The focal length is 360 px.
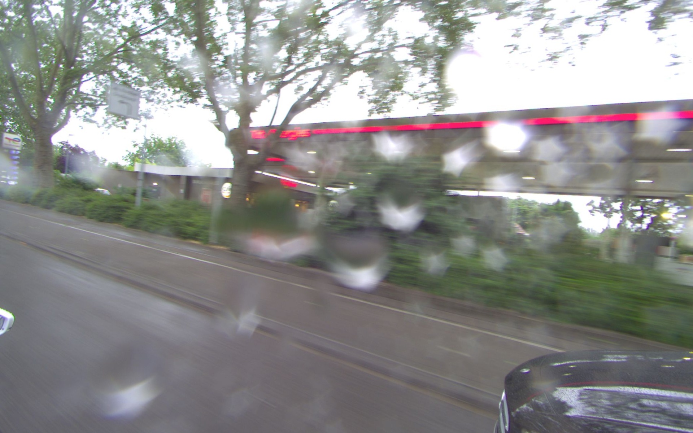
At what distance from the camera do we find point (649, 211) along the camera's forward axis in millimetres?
43665

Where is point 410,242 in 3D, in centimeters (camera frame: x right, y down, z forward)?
(170, 43, 969)

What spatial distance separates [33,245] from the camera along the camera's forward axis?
29.2ft

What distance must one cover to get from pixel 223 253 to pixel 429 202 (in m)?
5.94

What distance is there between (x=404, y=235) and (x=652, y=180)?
17.2 m

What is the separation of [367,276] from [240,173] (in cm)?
1034

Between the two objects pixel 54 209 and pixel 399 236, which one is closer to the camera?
pixel 399 236

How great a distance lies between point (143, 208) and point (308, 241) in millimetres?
8748

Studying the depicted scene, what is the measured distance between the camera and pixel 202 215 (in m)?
13.6

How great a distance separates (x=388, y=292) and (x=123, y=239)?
846 centimetres

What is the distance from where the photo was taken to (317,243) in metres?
9.69

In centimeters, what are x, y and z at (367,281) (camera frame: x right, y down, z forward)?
(46, 127, 850)

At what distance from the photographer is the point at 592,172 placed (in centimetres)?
1812

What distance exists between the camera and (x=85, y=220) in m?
15.7

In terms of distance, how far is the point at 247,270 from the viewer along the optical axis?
8204 mm

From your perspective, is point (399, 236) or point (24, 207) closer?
point (399, 236)

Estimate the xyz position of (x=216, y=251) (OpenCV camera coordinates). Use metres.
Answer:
(-4.03, 0.74, 10.86)

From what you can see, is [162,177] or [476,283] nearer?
[476,283]

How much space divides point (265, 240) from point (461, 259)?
5.52 meters

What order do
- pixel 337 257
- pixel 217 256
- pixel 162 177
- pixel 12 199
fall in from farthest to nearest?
1. pixel 162 177
2. pixel 12 199
3. pixel 217 256
4. pixel 337 257

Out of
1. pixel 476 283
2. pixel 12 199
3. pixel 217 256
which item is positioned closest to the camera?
pixel 476 283

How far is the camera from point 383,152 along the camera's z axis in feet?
32.0

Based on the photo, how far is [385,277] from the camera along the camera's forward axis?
8.37 meters
